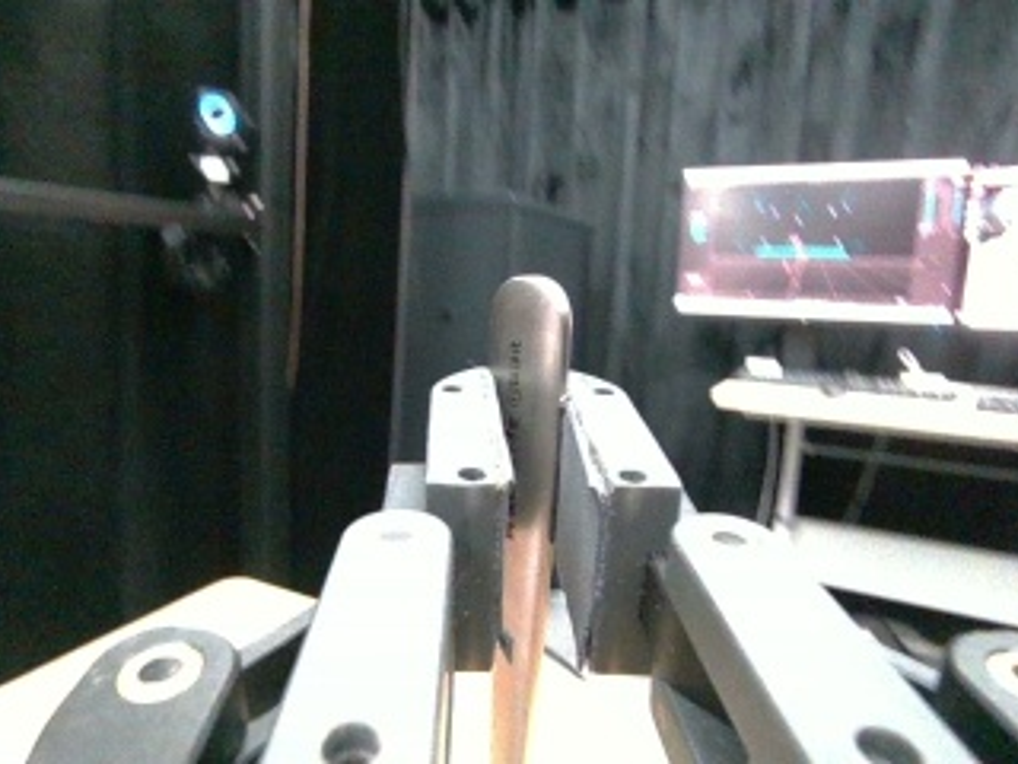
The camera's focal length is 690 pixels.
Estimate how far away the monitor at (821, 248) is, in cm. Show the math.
True span ≈ 36.0 cm
Opposite edges: (819, 320), (824, 164)
Apparent span = √((824 − 819)² + (320 − 164)²) = 156 px
Distance = focal length × true span ÷ apparent span = 690 × 36.0 ÷ 156 = 159.2 cm
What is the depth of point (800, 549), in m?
1.67
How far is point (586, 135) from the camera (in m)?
2.11
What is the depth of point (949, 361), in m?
1.64
